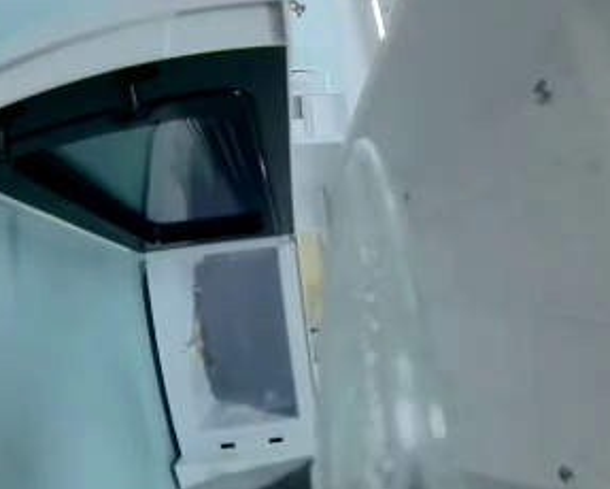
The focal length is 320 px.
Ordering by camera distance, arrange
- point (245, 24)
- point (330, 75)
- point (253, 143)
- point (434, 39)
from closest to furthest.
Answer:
point (245, 24) < point (253, 143) < point (434, 39) < point (330, 75)

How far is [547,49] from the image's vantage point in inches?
88.93

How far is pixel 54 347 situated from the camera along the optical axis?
0.290 metres

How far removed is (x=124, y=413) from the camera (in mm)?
383

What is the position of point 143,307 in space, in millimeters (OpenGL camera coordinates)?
(-282, -102, -526)

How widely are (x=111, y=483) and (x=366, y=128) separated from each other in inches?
209.63

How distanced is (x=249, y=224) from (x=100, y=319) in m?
0.247

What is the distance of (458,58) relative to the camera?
3.129 m

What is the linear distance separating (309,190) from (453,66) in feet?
13.568

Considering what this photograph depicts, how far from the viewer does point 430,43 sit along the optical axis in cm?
320.1

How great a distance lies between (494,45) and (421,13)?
0.846 metres

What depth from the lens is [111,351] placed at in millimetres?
399

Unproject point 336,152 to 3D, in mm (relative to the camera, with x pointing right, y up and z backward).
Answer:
(598, 1806, -6206)

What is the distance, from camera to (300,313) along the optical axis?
52.0cm

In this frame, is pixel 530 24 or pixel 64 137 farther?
pixel 530 24

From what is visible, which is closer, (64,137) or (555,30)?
(64,137)

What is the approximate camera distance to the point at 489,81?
296.6cm
